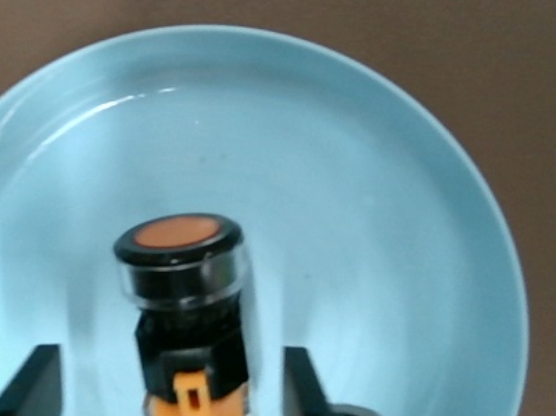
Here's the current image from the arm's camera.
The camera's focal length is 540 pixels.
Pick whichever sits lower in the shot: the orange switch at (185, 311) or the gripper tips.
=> The gripper tips.
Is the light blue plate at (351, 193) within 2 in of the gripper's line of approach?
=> No.
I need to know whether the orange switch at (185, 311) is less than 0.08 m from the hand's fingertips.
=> Yes.
